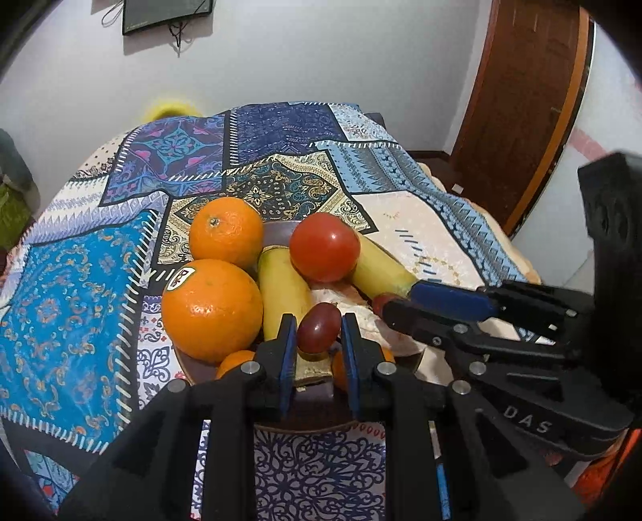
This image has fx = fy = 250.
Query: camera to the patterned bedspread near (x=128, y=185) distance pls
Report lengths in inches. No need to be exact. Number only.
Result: 10
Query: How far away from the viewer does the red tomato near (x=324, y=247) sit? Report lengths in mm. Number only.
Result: 158
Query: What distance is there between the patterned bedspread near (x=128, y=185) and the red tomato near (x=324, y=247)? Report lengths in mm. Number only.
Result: 306
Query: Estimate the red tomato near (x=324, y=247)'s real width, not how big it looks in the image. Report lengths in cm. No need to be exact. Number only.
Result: 5
